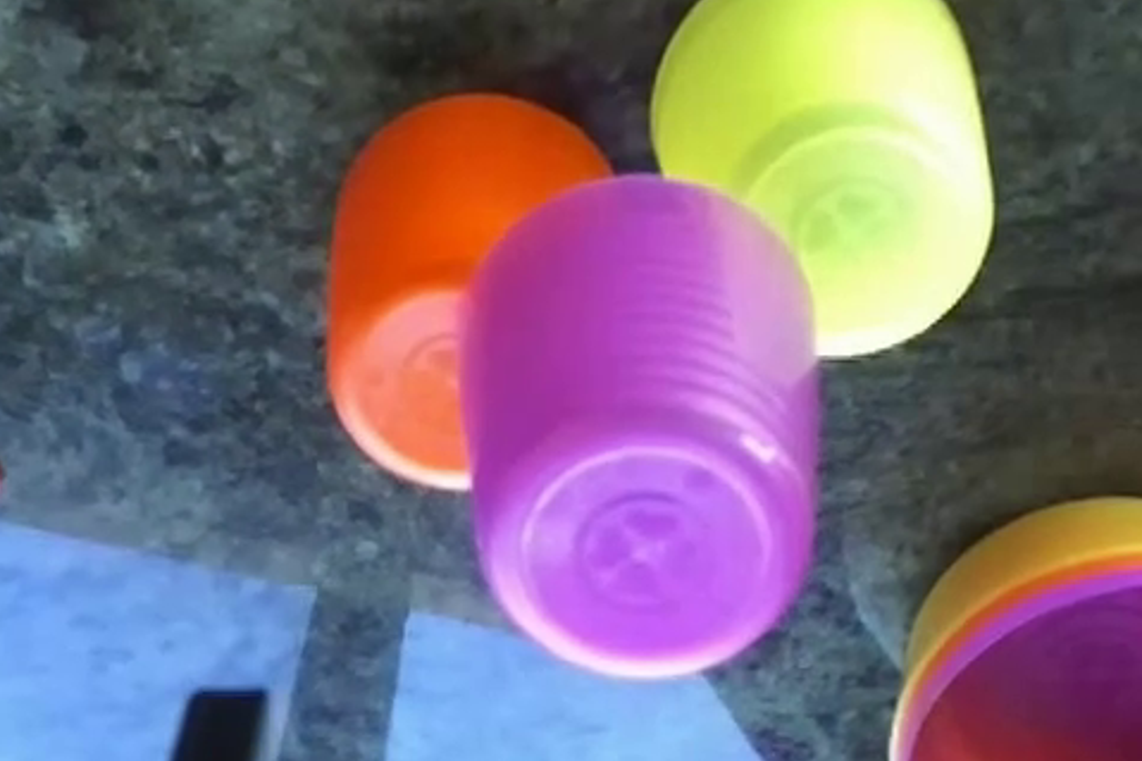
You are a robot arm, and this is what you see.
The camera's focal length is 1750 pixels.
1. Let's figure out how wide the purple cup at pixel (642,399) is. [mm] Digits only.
63
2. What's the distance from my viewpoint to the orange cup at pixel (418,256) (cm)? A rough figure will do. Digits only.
37
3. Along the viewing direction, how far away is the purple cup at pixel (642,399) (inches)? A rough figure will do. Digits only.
11
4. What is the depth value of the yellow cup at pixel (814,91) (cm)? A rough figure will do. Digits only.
35
